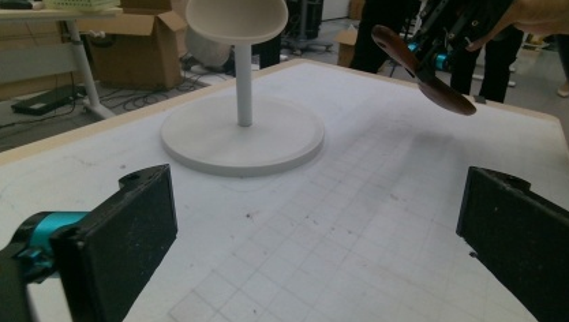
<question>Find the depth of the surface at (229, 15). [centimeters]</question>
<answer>26.9 cm</answer>
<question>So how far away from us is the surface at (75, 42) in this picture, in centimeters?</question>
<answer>154.2 cm</answer>
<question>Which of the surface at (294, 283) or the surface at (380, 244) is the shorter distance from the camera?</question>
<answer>The surface at (294, 283)</answer>
